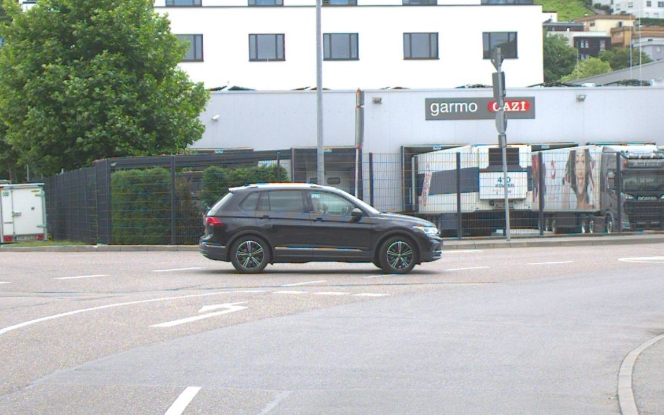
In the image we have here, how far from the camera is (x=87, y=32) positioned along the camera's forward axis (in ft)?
206

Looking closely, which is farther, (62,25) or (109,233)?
(62,25)

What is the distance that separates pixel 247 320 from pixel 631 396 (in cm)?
971

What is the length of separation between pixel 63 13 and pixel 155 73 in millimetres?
3432

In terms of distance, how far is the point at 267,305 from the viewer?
27947mm

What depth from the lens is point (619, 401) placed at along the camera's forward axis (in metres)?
15.4

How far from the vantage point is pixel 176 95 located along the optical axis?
2449 inches

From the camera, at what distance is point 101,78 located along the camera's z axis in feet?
204

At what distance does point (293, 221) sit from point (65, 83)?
2745cm

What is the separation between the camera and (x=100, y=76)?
6188cm

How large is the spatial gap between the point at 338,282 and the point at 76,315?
9.41 meters

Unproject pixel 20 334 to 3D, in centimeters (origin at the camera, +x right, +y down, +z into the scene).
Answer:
(-351, 142, 2232)

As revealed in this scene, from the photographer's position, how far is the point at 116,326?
23454 mm

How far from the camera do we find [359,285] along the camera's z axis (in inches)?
1310

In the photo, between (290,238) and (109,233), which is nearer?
(290,238)

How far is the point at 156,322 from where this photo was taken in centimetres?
2444

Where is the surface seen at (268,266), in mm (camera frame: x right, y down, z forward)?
(-1146, 1061, 35850)

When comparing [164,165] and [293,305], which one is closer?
[293,305]

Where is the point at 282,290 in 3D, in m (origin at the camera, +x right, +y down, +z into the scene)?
(-0.79, 1.32, 31.83)

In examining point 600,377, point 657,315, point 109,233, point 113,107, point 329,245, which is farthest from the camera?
point 113,107

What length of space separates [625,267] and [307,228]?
787 centimetres

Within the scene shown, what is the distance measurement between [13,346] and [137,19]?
41.9 metres

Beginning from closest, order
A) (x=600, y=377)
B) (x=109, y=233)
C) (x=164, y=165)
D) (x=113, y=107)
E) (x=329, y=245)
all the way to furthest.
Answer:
(x=600, y=377)
(x=329, y=245)
(x=109, y=233)
(x=164, y=165)
(x=113, y=107)
